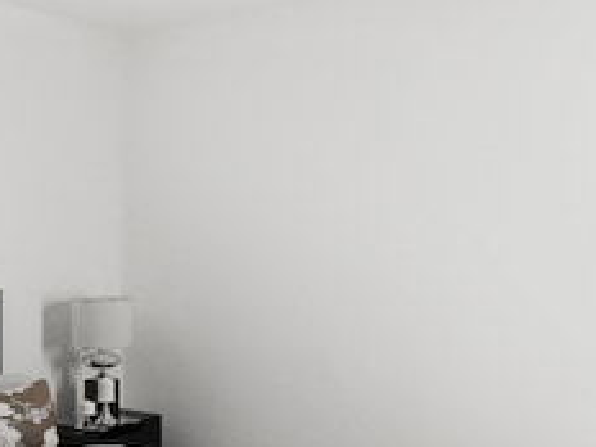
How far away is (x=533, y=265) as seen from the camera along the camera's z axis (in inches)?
135

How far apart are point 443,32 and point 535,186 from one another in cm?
81

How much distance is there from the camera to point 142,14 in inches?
178

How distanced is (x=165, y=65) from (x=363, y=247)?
1.59 m

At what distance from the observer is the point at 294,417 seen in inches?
164

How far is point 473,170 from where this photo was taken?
11.9 feet

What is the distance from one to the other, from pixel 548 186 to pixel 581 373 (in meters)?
0.77

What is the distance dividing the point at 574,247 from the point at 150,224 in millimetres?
2399

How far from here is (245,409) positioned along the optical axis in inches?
172

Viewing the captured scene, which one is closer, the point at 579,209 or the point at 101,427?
the point at 579,209

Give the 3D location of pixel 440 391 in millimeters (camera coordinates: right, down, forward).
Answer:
(638, 746, 3693)

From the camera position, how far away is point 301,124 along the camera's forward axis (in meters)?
4.20

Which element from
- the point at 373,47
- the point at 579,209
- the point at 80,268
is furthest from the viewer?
the point at 80,268

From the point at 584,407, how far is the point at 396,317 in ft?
3.11

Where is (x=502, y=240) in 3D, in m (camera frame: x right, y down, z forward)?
(0.87, 0.07, 3.53)

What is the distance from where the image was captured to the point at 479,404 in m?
3.57

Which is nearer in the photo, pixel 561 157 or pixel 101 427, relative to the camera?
pixel 561 157

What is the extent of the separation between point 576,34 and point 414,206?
3.30ft

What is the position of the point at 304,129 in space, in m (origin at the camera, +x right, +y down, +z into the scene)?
(0.05, -0.45, 4.19)

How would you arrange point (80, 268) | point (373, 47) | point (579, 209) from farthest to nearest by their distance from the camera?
1. point (80, 268)
2. point (373, 47)
3. point (579, 209)

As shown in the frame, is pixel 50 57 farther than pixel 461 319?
Yes

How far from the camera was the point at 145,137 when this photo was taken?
15.9ft

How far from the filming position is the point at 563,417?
3.32 m
